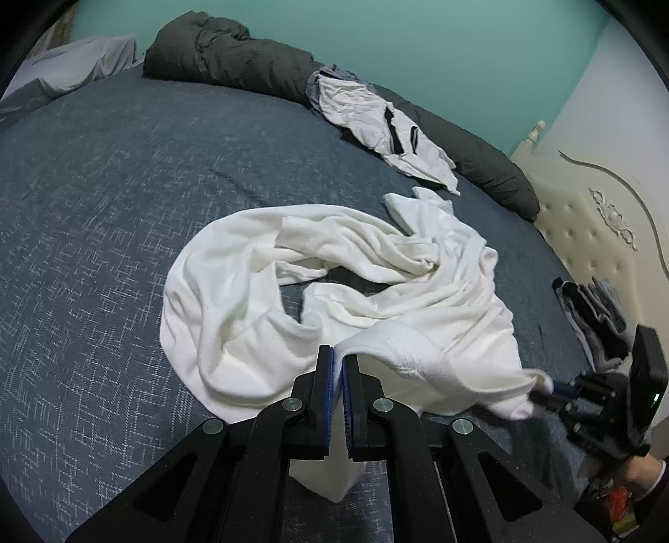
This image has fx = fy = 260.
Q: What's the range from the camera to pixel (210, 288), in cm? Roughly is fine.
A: around 15 centimetres
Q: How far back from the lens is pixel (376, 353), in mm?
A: around 128 millimetres
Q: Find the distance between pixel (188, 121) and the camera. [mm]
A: around 318 millimetres
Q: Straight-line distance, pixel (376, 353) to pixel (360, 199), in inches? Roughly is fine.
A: around 11 inches
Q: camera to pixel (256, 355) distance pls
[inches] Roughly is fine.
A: around 5 inches
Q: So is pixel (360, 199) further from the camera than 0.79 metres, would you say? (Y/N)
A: N
